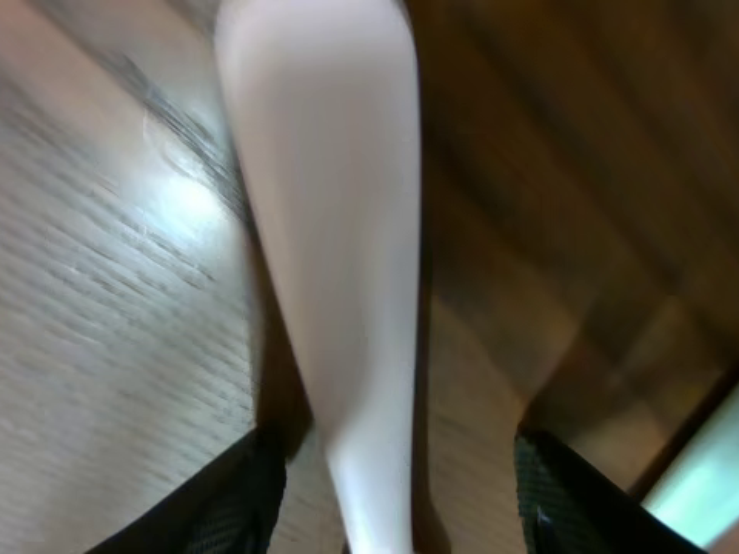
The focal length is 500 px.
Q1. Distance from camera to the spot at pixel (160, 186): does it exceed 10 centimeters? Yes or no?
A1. No

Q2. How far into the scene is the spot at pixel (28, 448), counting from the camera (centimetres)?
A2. 9.8 centimeters

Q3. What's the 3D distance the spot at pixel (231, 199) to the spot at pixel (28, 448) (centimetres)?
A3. 7.0 centimeters

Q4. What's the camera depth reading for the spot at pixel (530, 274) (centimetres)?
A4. 7.6 centimeters

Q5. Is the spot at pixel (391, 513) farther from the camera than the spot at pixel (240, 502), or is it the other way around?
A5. The spot at pixel (391, 513)

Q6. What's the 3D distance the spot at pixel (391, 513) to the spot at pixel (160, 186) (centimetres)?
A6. 7.6 centimeters

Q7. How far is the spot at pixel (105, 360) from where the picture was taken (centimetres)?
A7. 8.6 centimeters

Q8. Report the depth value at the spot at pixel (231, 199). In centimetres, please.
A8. 7.0 centimeters

